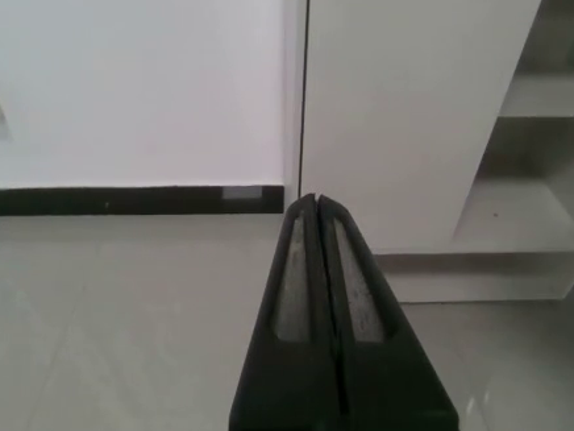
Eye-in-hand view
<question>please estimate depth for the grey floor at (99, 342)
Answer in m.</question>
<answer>Approximately 0.632 metres.</answer>
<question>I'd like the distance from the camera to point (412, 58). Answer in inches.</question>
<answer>Approximately 17.5 inches.</answer>
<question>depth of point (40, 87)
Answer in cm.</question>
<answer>Approximately 68.8 centimetres.</answer>
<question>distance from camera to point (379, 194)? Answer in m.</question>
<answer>Approximately 0.551 metres.</answer>
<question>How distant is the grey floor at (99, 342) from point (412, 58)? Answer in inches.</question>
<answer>Approximately 22.4 inches.</answer>
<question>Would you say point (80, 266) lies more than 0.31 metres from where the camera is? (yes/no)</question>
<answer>Yes.</answer>
